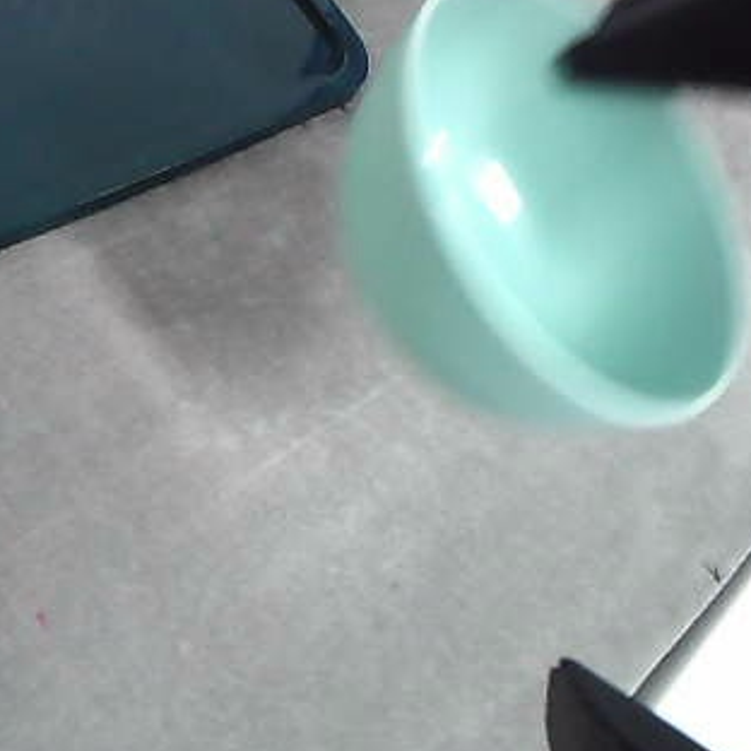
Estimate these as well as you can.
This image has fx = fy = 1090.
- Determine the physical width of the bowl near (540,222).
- Approximately 11.7 cm.
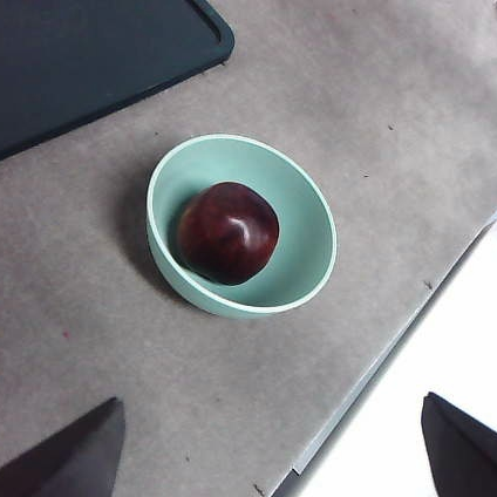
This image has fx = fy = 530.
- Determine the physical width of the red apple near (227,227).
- Approximately 5.8 cm.
